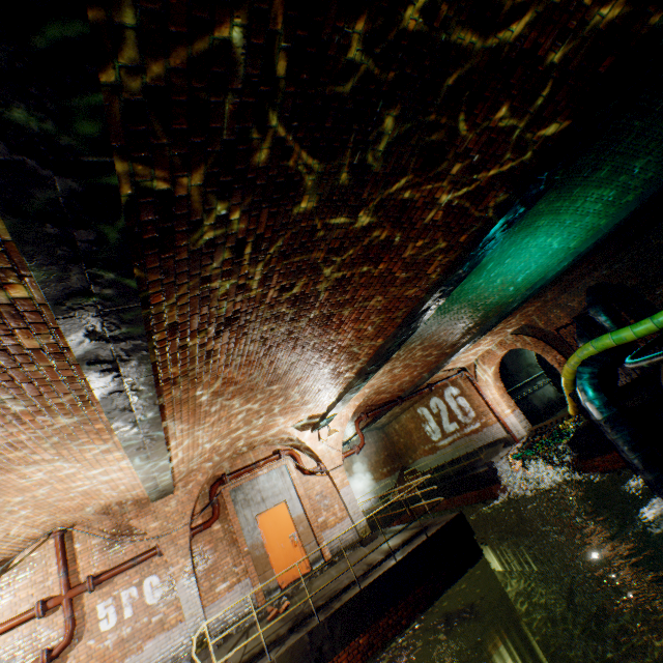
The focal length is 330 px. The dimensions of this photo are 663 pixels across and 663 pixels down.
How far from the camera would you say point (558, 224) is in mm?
7059

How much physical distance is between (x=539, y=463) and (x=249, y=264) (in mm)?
14556

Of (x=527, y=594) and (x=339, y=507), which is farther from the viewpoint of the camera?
(x=527, y=594)

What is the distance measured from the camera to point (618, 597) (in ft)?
35.8

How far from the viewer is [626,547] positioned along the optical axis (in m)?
11.2

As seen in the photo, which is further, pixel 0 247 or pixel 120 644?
pixel 120 644

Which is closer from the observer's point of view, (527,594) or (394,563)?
(394,563)

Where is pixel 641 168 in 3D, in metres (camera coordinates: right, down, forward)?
(5.89, -3.10, 6.29)

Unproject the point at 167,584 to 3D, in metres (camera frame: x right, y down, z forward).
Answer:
(-4.45, 6.86, 8.98)

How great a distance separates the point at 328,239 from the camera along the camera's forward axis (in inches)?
156

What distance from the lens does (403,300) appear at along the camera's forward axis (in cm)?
596

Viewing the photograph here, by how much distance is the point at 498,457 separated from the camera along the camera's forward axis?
14.8m

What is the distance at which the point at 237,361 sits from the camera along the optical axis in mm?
5305

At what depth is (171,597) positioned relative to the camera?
887 cm

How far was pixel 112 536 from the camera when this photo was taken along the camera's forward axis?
9.16 m

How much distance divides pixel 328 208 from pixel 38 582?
37.6 ft

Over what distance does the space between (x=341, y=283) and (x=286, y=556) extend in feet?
30.8

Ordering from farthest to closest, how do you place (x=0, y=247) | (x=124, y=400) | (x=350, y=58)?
(x=124, y=400), (x=350, y=58), (x=0, y=247)

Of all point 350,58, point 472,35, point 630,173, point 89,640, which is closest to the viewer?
point 350,58

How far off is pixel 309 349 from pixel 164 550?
751cm

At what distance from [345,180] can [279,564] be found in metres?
11.0

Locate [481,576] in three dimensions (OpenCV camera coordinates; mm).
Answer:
(4346, 7113, 9625)

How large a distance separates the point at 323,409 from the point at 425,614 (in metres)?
5.85
